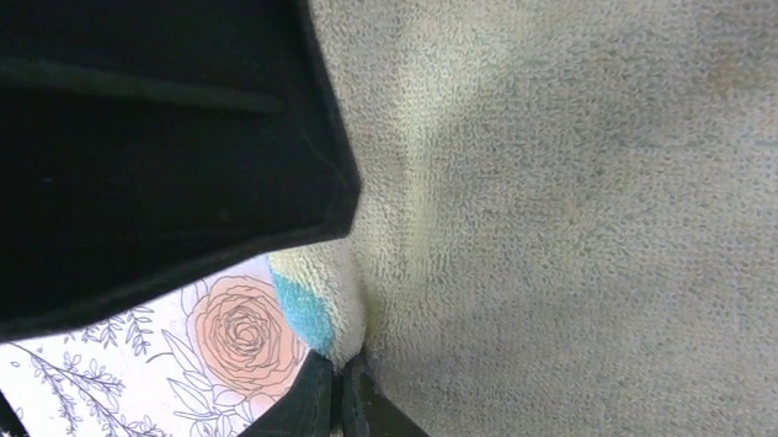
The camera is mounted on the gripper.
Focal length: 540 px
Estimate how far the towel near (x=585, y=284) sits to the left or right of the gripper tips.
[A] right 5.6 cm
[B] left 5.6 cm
[A]
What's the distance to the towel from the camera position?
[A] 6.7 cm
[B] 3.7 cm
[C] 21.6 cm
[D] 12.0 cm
[D]
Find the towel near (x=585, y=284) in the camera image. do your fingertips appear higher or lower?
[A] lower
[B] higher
[A]
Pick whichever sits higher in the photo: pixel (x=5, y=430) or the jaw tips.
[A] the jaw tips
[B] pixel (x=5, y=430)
[A]
